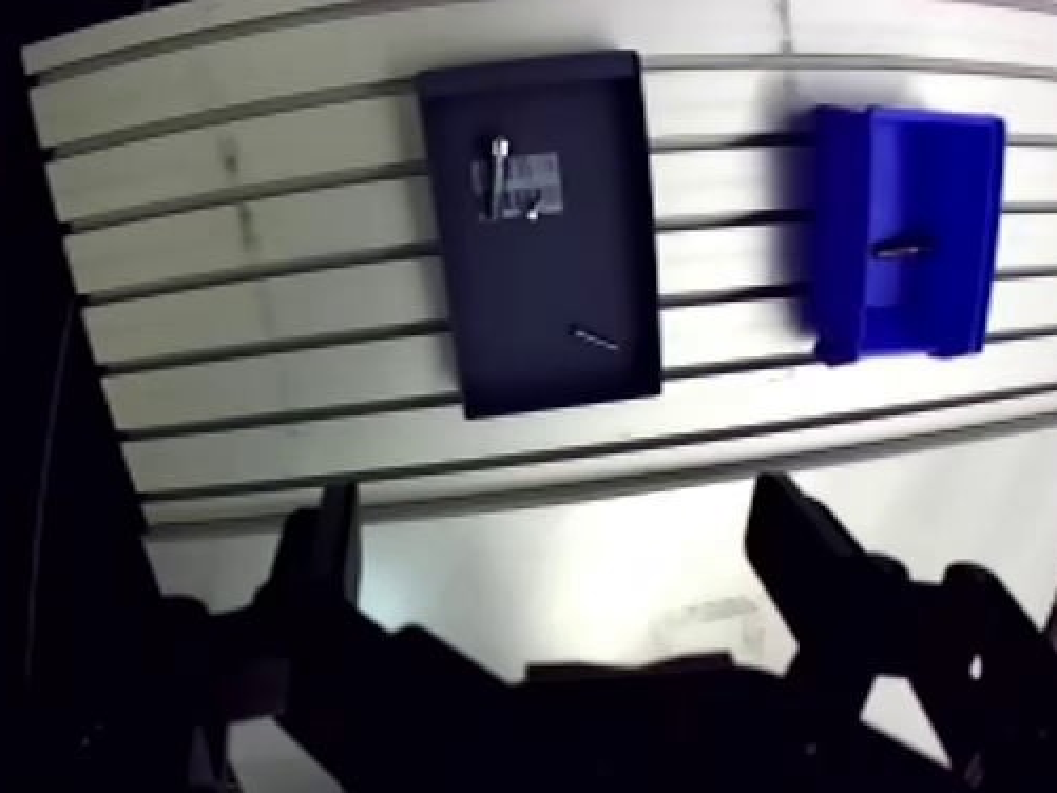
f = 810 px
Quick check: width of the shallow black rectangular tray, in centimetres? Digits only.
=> 12.8
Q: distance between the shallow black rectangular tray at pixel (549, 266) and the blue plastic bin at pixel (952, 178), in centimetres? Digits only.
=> 27.6
